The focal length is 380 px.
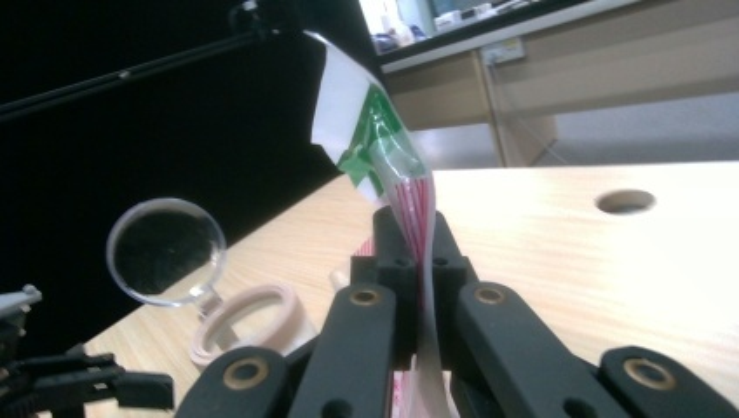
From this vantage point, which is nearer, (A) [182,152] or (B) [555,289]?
(B) [555,289]

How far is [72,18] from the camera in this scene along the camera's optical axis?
1.035 m

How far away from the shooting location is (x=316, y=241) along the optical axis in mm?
559

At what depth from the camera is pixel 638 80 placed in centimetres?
131.2

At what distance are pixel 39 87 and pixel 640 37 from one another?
1.807m

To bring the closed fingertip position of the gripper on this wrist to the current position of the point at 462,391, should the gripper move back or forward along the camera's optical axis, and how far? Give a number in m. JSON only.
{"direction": "back", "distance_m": 0.043}

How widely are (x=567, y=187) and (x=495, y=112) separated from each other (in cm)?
136.9

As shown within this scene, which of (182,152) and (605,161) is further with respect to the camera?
(605,161)

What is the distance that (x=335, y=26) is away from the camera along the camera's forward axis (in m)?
1.340

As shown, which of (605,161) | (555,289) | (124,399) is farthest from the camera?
(605,161)

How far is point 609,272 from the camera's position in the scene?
0.302 m

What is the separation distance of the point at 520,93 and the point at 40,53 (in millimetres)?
1627

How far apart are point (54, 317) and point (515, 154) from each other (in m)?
1.813

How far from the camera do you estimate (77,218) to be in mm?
1033

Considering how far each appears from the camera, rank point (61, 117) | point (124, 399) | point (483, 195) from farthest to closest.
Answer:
point (61, 117) → point (483, 195) → point (124, 399)

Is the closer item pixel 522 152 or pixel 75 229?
pixel 75 229

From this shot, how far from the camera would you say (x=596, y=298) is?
28.4cm

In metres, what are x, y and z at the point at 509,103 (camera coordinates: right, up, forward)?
(0.617, 0.461, 1.653)

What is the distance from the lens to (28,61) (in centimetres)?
98.5

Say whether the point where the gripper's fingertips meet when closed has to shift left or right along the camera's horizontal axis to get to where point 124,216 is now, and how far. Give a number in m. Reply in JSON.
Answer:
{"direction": "left", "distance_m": 0.181}

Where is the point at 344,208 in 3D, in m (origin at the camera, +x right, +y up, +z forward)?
(-0.041, 0.001, 0.633)

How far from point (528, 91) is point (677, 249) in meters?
1.440

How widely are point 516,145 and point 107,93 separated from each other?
5.318 ft

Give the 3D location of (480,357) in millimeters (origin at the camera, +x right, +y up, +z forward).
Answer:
(18, -24, 61)

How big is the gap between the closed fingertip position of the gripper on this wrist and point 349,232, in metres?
0.435

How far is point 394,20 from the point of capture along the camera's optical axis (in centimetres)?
199.5

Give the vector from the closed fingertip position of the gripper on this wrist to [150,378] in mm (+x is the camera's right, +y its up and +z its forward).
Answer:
(-157, -109, 143)
